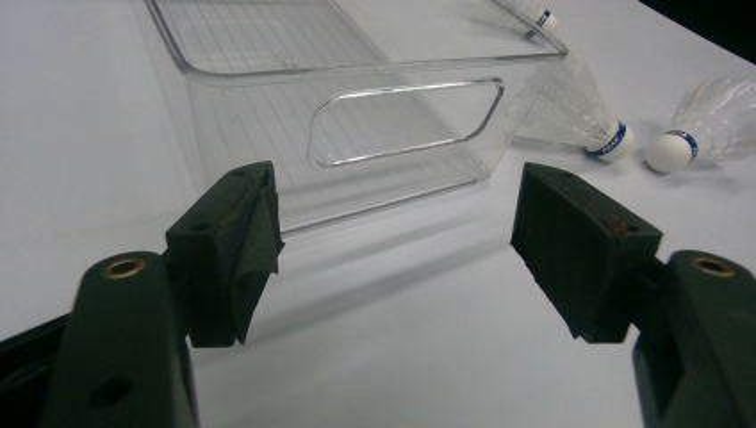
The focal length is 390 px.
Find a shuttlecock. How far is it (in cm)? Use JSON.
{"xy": [710, 136], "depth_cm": 25.9}
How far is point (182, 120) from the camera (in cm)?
20.0
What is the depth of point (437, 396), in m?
0.140
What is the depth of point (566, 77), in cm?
22.0
